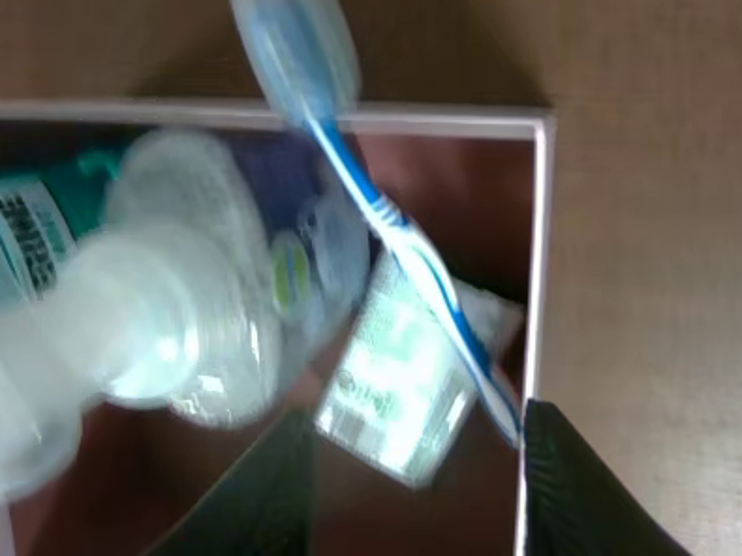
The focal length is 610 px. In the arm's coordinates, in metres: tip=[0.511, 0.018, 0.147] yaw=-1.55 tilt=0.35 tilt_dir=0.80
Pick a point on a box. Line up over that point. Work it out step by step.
Box: pixel (459, 160)
Where the gripper would land: (499, 237)
Gap right in the picture ≈ -0.016 m
Gap up in the picture ≈ 0.029 m
Picture right, in the arm's axes = (cos(yaw), sin(yaw)) = (cos(-1.55), sin(-1.55)) = (0.021, -1.000)
Picture up, in the arm's axes = (-sin(yaw), cos(yaw)) = (1.000, 0.021)
Move = gap right * picture right + gap up * picture up = -0.016 * (0.021, -1.000) + 0.029 * (1.000, 0.021) = (0.029, 0.017) m
Goal = tip + move = (0.511, 0.018) + (0.029, 0.017) = (0.540, 0.035) m
Distance to move = sqrt(0.029^2 + 0.017^2) = 0.034 m
Lined up to begin with (within 0.02 m)? 0.034 >= 0.02, so no
